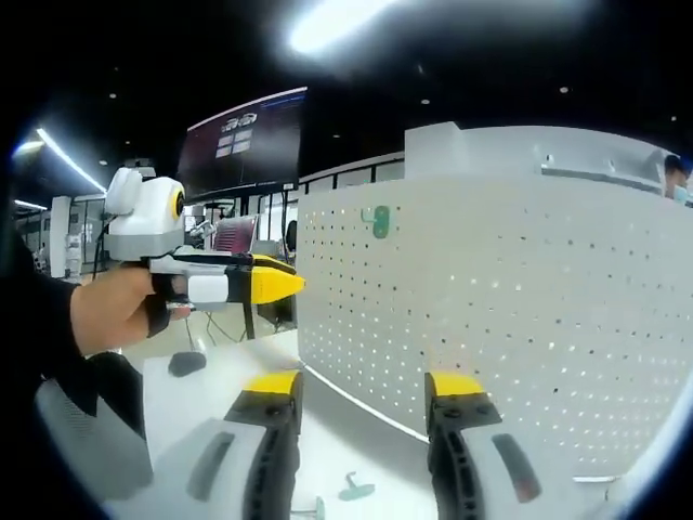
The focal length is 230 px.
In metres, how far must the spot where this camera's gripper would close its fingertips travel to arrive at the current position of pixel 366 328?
0.21

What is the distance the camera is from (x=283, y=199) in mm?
4868

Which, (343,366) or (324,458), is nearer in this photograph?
(324,458)

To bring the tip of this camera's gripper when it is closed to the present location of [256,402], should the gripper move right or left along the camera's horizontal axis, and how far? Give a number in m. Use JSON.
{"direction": "left", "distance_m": 0.054}

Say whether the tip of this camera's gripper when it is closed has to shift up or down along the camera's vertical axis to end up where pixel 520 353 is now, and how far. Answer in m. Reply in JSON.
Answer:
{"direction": "down", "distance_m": 0.037}

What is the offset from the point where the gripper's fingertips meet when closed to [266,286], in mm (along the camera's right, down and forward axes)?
(-87, -39, 47)

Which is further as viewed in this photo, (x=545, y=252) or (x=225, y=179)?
(x=225, y=179)

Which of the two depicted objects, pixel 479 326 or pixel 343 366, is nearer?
pixel 479 326

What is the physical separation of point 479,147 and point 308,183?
392.3cm

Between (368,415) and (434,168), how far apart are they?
9.455 feet

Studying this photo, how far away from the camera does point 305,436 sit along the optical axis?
27.2 cm

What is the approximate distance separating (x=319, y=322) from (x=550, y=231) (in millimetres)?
387

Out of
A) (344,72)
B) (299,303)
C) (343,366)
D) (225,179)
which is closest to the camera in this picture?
(343,366)

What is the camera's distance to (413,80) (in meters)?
1.79

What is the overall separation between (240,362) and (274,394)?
476 millimetres

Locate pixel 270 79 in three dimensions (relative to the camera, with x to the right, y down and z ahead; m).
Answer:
(-1.014, -2.106, 1.790)

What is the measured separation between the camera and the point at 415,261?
0.27 metres

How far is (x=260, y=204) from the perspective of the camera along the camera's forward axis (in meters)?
5.43

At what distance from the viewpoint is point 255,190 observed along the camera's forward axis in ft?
2.00

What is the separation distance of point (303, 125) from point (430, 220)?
528 millimetres

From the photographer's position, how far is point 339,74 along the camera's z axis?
6.047 ft

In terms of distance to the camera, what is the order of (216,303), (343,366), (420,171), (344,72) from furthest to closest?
(420,171) → (344,72) → (343,366) → (216,303)

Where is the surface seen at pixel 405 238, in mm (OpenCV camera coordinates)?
(56, -34, 279)

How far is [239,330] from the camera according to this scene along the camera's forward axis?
2.30 metres

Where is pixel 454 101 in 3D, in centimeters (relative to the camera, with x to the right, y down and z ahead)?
(106.6, -186.9, 193.5)

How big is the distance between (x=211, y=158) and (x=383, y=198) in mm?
709

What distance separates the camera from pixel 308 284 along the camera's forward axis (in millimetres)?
433
